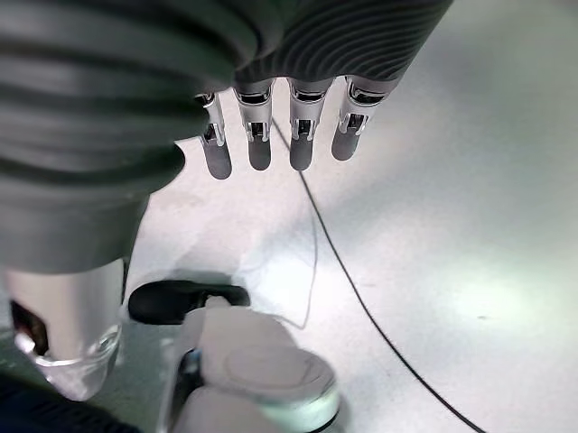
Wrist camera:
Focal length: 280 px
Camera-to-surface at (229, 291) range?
about 50.2cm
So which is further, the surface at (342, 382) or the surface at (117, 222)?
the surface at (342, 382)
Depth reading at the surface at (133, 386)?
about 48.8cm
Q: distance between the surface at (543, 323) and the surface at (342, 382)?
about 48.3cm
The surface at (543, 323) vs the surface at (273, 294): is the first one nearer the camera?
no
